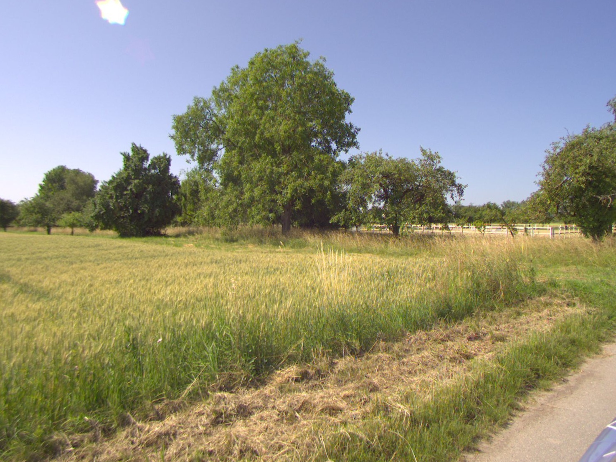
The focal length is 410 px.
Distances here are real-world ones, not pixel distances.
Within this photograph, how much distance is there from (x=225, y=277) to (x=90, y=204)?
102 feet

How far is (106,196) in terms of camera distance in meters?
33.0

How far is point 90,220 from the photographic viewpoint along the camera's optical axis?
112 ft

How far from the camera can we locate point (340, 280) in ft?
23.9

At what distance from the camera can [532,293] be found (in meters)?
7.57

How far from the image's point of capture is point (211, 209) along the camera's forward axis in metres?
30.0

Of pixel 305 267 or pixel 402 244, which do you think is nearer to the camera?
pixel 305 267

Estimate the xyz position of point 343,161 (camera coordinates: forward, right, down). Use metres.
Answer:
(30.74, 2.57, -4.94)

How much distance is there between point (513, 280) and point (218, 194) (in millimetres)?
26563

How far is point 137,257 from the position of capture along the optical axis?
41.0ft

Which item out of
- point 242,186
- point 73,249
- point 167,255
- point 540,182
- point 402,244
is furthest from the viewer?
point 242,186

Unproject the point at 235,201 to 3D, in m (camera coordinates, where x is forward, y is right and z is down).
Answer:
(28.46, -5.05, -1.97)

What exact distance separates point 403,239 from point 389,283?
15.1 metres

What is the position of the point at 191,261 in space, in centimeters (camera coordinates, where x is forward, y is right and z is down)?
(1052, -300, 75)

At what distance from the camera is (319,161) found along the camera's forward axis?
87.7 feet

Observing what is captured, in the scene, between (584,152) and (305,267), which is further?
(584,152)

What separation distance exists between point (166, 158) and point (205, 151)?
454 cm

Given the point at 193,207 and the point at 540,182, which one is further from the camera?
the point at 193,207

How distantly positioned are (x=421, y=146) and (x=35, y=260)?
66.5 ft

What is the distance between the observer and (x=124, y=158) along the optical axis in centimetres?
3350

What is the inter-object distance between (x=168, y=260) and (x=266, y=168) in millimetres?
17988

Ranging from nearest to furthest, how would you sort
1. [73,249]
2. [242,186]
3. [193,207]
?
1. [73,249]
2. [242,186]
3. [193,207]

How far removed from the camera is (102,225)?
3449cm
